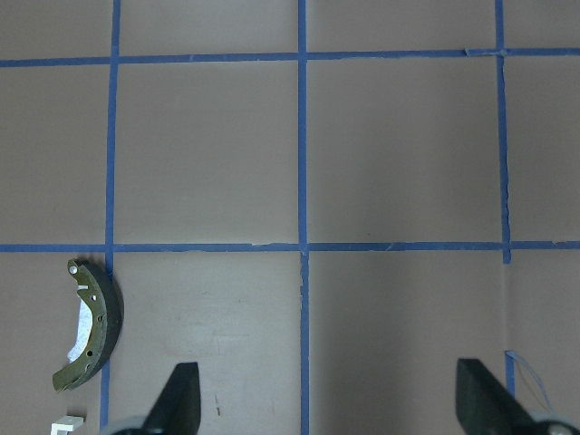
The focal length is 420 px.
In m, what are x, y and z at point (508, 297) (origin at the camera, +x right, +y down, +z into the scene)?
(0.256, 0.093, 0.497)

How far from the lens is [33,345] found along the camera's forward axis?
51.2 cm

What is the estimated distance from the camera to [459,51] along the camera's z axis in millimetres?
519

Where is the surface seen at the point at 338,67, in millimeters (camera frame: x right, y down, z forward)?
(57, -189, 523)

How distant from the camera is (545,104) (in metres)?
0.511

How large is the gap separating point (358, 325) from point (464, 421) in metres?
0.367

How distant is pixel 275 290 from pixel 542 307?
1.038 ft

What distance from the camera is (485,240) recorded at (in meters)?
0.502

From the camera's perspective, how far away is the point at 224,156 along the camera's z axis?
52.1cm

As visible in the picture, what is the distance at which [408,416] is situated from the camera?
1.611 feet

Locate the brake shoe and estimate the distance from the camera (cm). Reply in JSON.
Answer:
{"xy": [90, 325], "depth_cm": 49.7}

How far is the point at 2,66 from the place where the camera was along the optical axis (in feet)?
1.765

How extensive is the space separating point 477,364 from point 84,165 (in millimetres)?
517

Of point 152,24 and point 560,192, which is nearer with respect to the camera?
point 560,192

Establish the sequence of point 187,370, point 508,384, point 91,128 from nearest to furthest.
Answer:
point 187,370 < point 508,384 < point 91,128

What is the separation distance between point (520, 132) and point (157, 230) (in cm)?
45.9

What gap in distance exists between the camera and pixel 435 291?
500mm

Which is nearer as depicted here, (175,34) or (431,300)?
(431,300)
